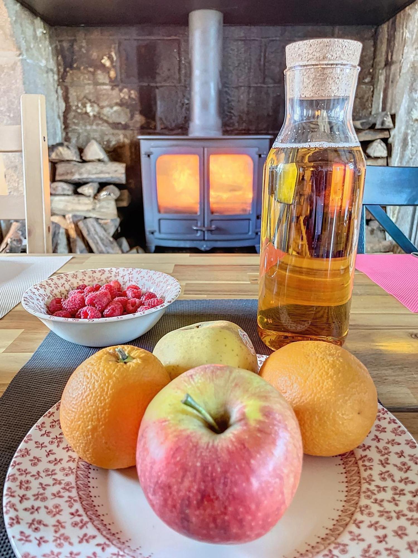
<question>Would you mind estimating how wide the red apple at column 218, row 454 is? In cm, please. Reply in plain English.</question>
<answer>The span of the red apple at column 218, row 454 from edge to edge is 8.7 cm.</answer>
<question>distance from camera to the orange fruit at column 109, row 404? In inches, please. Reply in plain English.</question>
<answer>Measured from the camera, the orange fruit at column 109, row 404 is 13.0 in away.</answer>
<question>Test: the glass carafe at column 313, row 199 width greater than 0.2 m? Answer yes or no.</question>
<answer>No.</answer>
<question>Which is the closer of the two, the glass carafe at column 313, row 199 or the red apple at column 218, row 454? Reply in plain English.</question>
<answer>In the comparison between the glass carafe at column 313, row 199 and the red apple at column 218, row 454, the closer to the camera is the red apple.</answer>
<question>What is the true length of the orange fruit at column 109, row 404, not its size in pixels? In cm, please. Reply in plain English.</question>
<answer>A ruler laid along the orange fruit at column 109, row 404 would read about 7.4 cm.</answer>
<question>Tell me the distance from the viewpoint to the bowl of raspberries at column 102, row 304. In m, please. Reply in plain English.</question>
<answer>The camera is separated from the bowl of raspberries at column 102, row 304 by 0.509 m.</answer>
